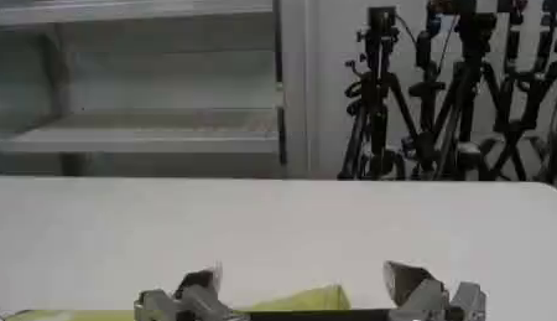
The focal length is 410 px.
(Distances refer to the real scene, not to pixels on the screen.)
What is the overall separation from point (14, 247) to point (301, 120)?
1.055m

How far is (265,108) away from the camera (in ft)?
4.839

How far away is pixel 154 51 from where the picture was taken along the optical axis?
150.1cm

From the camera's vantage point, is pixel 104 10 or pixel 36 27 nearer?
pixel 104 10

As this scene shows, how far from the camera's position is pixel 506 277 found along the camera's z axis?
40.0 cm

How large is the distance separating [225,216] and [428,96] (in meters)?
0.791

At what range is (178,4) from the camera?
3.580ft

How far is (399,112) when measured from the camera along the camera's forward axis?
4.879ft

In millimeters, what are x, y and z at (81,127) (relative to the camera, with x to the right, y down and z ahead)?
(-653, -108, 1395)

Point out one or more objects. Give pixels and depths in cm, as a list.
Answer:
- shirt (293, 300): 37.5 cm

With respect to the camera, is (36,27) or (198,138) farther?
(36,27)

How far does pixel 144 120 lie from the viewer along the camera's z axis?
1.406 meters

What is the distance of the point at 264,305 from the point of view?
376 millimetres

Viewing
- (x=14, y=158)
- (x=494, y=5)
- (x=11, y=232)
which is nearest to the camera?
(x=11, y=232)

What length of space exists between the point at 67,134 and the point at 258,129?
0.604 metres

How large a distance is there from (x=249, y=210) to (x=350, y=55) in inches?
44.19

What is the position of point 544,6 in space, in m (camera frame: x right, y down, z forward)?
(0.790, -0.455, 1.206)

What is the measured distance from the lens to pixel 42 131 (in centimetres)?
138.5
